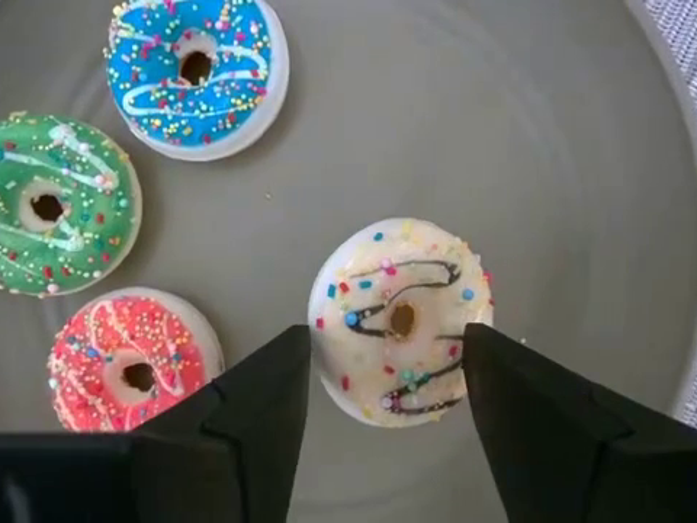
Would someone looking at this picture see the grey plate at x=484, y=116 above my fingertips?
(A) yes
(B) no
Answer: A
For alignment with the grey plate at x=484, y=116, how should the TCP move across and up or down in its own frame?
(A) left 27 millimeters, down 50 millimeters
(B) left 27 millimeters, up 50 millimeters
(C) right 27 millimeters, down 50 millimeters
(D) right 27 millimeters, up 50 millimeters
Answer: D
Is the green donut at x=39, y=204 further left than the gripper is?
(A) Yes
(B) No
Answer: A
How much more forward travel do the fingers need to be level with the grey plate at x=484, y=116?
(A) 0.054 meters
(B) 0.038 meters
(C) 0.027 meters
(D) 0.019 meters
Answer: B
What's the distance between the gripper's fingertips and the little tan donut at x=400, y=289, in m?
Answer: 0.014 meters.
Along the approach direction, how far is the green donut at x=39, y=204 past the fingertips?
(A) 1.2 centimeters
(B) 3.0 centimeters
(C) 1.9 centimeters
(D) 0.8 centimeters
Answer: B
